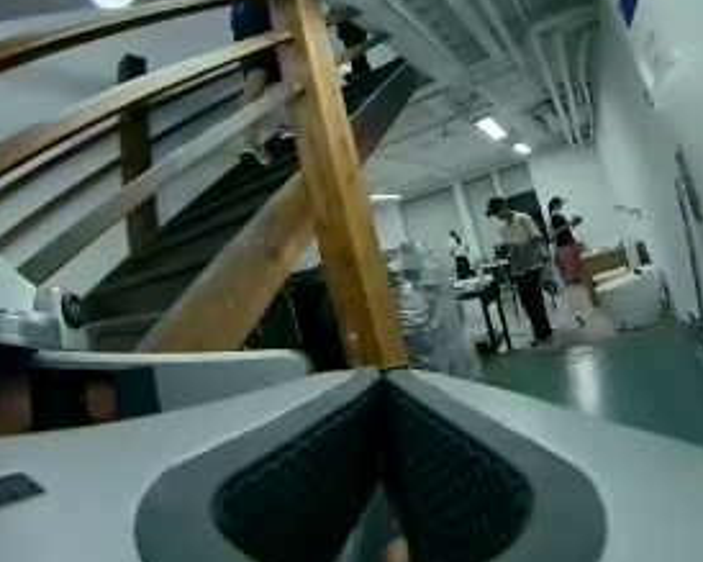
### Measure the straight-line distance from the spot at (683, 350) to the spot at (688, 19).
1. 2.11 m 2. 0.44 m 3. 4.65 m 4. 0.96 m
1

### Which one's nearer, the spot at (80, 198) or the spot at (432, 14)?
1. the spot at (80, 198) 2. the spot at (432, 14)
1

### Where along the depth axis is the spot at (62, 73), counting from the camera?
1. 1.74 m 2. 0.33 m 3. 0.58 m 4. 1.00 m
1

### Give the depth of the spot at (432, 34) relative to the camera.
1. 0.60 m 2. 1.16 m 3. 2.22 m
3

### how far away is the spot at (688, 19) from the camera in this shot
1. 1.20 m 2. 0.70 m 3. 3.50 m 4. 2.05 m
2

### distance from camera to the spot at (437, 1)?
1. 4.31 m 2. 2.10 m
2

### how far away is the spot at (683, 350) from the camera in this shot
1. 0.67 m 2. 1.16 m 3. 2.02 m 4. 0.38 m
3

